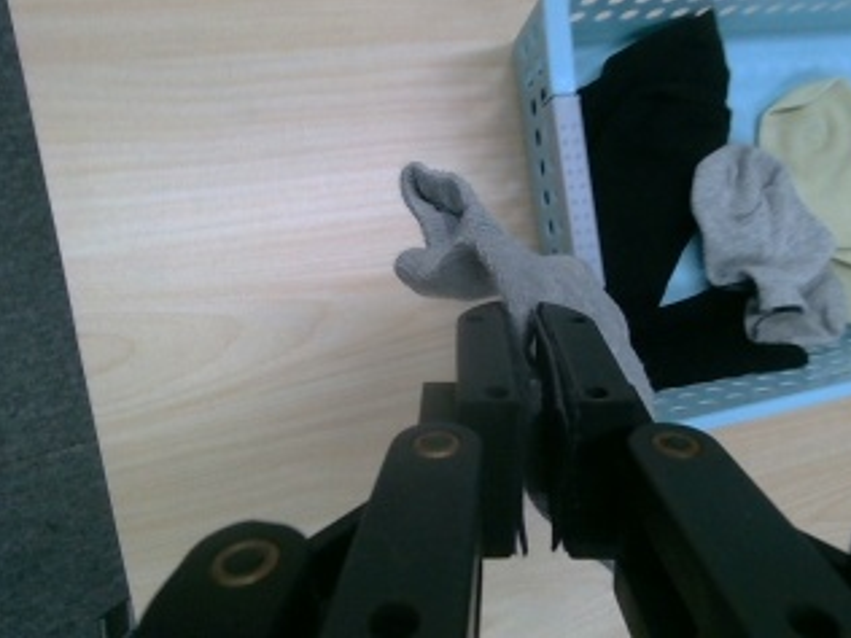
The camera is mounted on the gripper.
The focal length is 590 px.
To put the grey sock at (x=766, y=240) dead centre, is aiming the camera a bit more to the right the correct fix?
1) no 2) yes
2
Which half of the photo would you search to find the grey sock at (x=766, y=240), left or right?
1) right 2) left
1
